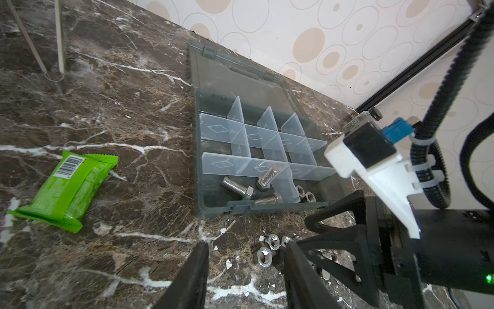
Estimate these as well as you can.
Query: Starting at the green snack packet at pixel (x=64, y=196) in the picture, which direction, left or right, leads horizontally to the silver nut at pixel (x=273, y=241)?
Options: right | left
Result: right
Query: If the photo were a map with north at the top, would the screw at pixel (x=246, y=192) be south of the silver nut at pixel (x=273, y=241)?
Options: no | yes
Result: no
Query: Moving straight at a fixed speed, which of the silver nut at pixel (x=273, y=241) or the green snack packet at pixel (x=64, y=196) would take the camera fewer seconds to touch?
Options: the green snack packet | the silver nut
Result: the green snack packet
Query: If someone who confuses left with right were asked to point at the object on the right here, which would they point at, the silver nut at pixel (x=273, y=241) or the green snack packet at pixel (x=64, y=196)?
Options: the silver nut | the green snack packet
Result: the green snack packet
Query: Which would a lidar pulse from the camera bounce back from later: the screw at pixel (x=246, y=192) or the green snack packet at pixel (x=64, y=196)?
Options: the green snack packet | the screw
Result: the screw
